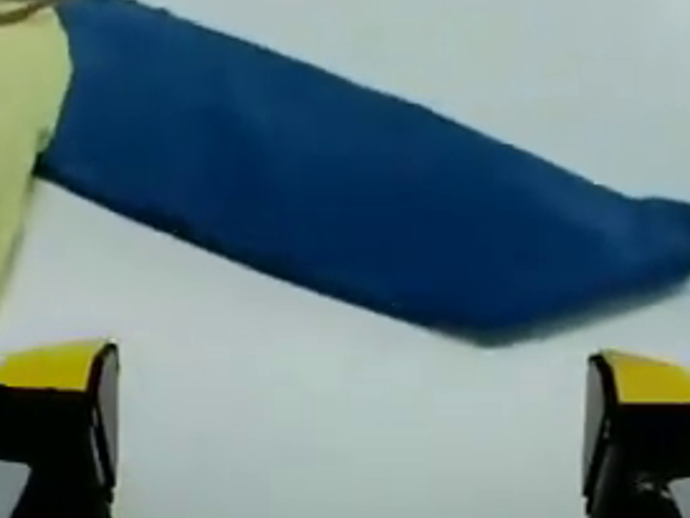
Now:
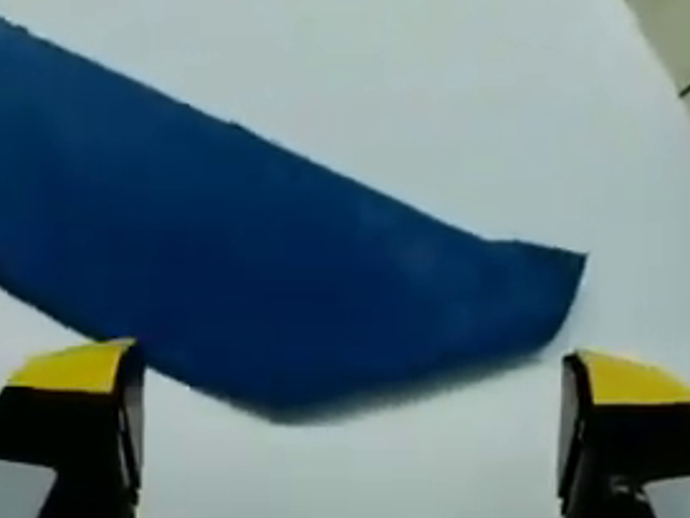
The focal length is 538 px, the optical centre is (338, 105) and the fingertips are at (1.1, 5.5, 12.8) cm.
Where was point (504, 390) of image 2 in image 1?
[653, 319]
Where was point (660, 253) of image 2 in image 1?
out of view
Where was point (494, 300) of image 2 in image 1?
[640, 244]
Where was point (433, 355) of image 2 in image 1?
[592, 286]
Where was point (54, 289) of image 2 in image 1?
[243, 240]
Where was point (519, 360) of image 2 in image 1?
[663, 294]
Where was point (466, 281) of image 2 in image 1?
[614, 229]
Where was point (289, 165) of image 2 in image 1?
[448, 131]
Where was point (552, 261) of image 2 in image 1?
[685, 214]
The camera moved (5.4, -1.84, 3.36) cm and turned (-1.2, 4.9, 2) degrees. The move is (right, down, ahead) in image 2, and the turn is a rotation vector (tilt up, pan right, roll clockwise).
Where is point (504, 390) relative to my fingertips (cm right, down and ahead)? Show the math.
Same point in image 1: (653, 319)
Lens distortion: large, but it has little effect on this depth
With the camera's turn undone = (653, 319) rotated by (1.2, -4.9, -2) degrees = (599, 287)
Parallax in y = 287 − 390 = -103 px
Pixels from centre = 287 − 105 = 182 px
Depth = (focal length × move down − pixels from centre × move ahead) ÷ parallax = (538 × (-1.84) − 182 × 3.36) ÷ (-103) = (-989.92 − 611.52) ÷ (-103) = -1601.44 ÷ (-103) = 15.5 cm
Right of the camera ≈ 5.5 cm
Down from the camera ≈ 9.5 cm
From the fingertips = (right, down, depth) − fingertips = (5.5, 9.5, 15.5) − (1.1, 5.5, 12.8) = (4.4, 4.0, 2.7) cm
If I closed now, would that point be between the fingertips? no
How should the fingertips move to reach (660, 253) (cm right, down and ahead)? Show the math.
Same point in image 1: out of view, so can't triangulate
Depth by eye ≈ 18.0 cm
Right of the camera ≈ 12.8 cm
Down from the camera ≈ 5.9 cm
From the fingertips = (right, down, depth) − fingertips = (12.8, 5.9, 18.0) − (1.1, 5.5, 12.8) = (11.7, 0.4, 5.2) cm
If I closed now, would that point be between the fingertips? no
